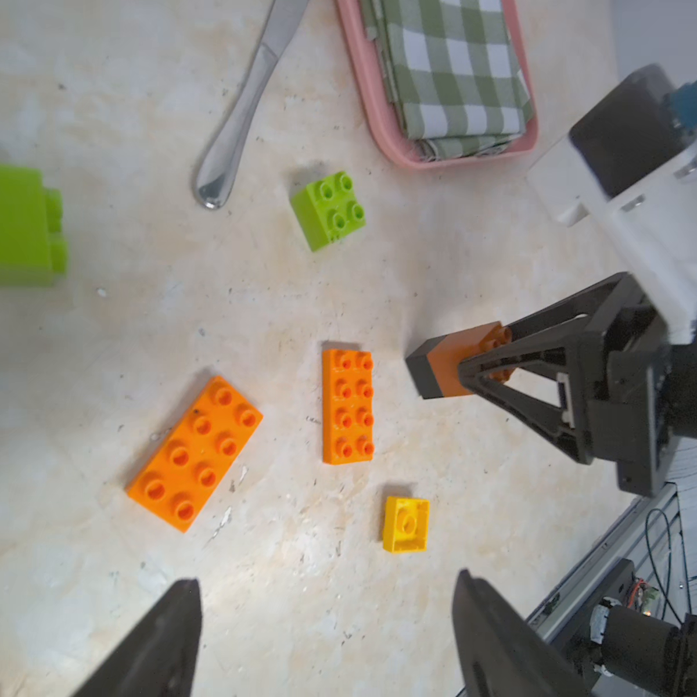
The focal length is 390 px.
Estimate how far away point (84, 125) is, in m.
0.17
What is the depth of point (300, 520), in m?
0.22
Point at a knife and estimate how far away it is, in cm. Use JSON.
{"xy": [215, 180], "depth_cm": 19.8}
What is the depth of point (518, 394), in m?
0.21
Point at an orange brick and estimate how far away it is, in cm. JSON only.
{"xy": [184, 473], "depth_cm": 17.8}
